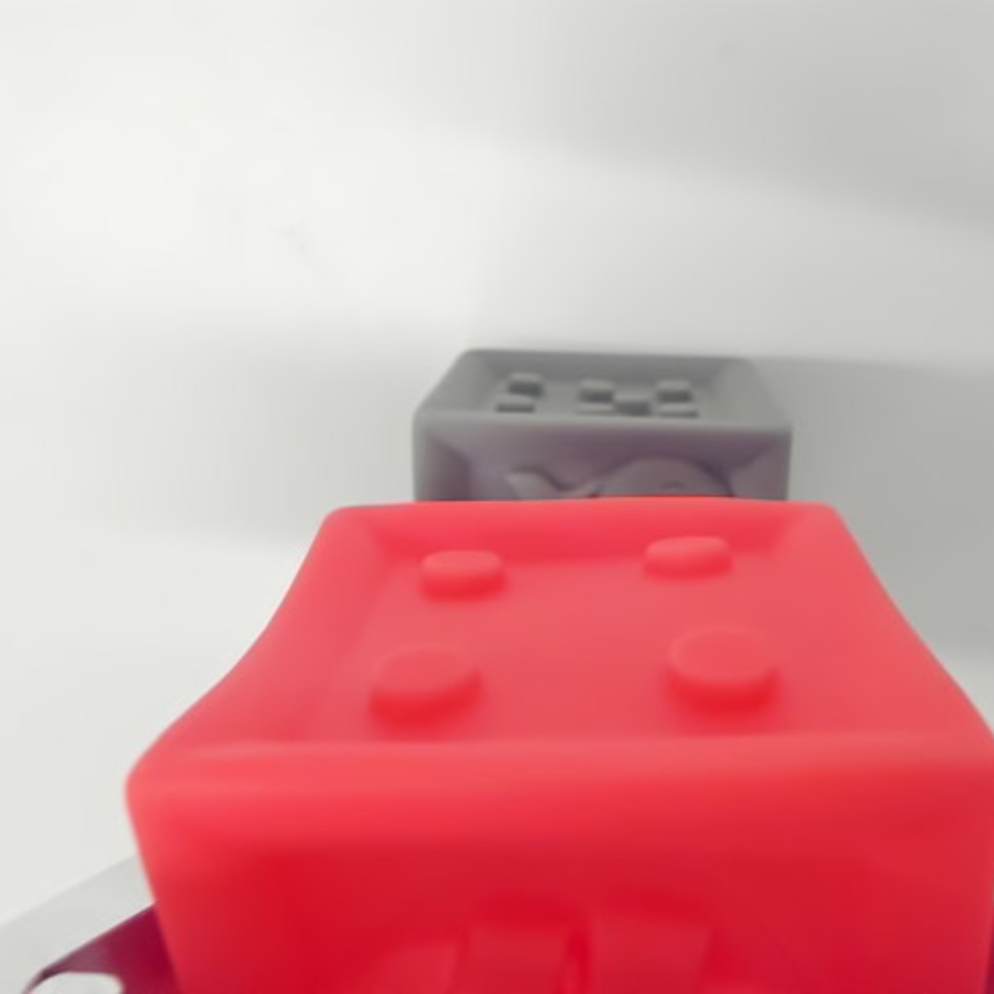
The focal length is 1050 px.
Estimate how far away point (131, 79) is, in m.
0.19
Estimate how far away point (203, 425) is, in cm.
20.4
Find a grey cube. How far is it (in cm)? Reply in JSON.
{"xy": [516, 425], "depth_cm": 15.0}
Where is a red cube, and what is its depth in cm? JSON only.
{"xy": [456, 796], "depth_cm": 6.7}
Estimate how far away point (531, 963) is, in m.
0.07
